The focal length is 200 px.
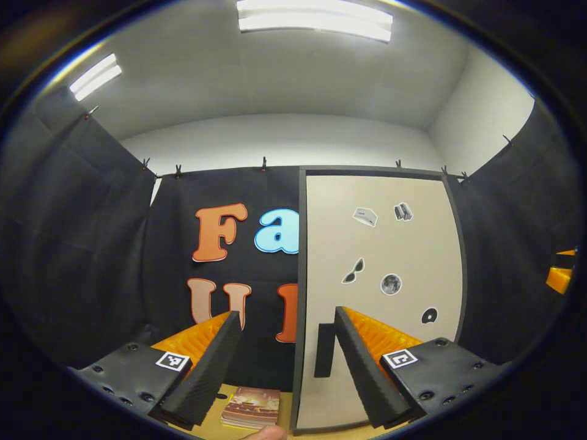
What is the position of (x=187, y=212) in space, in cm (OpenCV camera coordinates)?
(-51.2, -4.3, 84.8)

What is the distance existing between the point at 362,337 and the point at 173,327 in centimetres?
94.1

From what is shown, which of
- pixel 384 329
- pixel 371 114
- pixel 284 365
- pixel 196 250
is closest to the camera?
pixel 384 329

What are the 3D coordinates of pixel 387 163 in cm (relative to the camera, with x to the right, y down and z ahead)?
(88.1, -59.8, 161.5)

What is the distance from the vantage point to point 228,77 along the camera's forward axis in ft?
3.85

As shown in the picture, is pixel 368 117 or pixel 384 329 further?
pixel 368 117

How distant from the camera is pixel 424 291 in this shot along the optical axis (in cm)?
32.8

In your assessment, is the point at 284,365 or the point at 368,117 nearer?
the point at 284,365

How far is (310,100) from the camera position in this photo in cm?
156.0

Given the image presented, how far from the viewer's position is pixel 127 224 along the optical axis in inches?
25.99

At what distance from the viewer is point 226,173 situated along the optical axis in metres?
0.94

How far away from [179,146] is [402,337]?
201.2cm

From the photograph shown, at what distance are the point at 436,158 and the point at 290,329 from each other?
2292mm

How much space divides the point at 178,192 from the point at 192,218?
20.8 centimetres

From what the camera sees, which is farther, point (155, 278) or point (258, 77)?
point (258, 77)

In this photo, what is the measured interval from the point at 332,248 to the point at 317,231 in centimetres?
4.7

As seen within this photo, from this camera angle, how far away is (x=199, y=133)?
1544 mm

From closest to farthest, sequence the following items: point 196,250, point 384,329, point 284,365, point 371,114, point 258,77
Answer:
point 384,329 < point 284,365 < point 196,250 < point 258,77 < point 371,114

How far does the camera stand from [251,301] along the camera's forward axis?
677 millimetres

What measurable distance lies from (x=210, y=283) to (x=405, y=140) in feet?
7.43

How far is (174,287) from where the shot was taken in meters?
0.73

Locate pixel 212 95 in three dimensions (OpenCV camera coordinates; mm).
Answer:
(-737, -1319, 1355)

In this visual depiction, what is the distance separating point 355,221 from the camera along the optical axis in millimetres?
383
